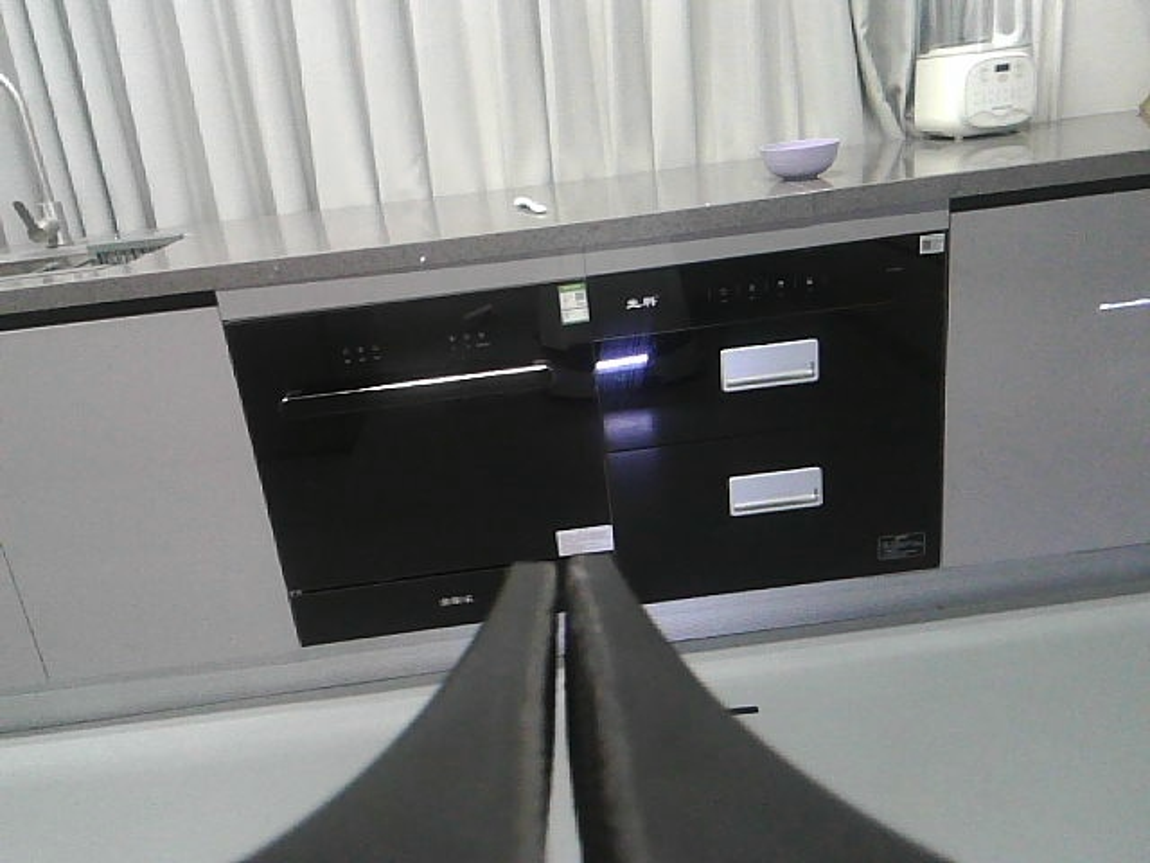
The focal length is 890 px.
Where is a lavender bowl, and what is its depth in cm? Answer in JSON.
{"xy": [798, 159], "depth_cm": 149.4}
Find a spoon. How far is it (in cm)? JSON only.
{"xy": [530, 205], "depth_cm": 159.9}
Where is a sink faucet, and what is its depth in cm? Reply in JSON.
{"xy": [51, 225], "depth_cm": 182.8}
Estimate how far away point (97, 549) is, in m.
1.54
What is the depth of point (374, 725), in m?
1.57
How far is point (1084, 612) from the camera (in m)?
1.64
